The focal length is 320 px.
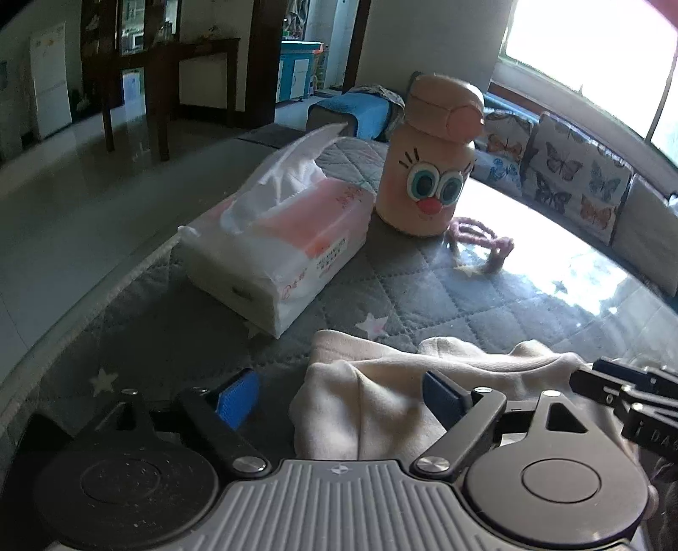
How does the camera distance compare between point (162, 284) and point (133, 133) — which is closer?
point (162, 284)

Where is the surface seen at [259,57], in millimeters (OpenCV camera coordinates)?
(-604, -1768, 1749)

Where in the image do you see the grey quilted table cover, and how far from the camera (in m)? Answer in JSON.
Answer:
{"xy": [424, 288], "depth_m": 0.252}

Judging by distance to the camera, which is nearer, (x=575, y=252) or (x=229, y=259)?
(x=229, y=259)

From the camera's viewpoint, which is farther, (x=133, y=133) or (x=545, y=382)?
(x=133, y=133)

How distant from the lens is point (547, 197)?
4.191 feet

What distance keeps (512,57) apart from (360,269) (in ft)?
8.225

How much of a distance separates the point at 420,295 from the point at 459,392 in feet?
0.472

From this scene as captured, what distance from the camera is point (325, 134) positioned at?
0.193 metres

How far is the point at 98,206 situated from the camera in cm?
133.6

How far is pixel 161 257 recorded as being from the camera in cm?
22.8

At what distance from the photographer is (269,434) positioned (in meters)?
0.157

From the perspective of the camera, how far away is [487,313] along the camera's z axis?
24.5cm

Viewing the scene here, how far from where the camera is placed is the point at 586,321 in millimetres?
265

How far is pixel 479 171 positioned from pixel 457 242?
118.8 centimetres

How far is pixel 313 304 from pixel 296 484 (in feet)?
0.565

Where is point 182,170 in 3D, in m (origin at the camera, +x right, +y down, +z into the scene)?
(-0.958, -0.771, 1.618)

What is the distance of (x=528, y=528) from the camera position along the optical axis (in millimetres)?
37
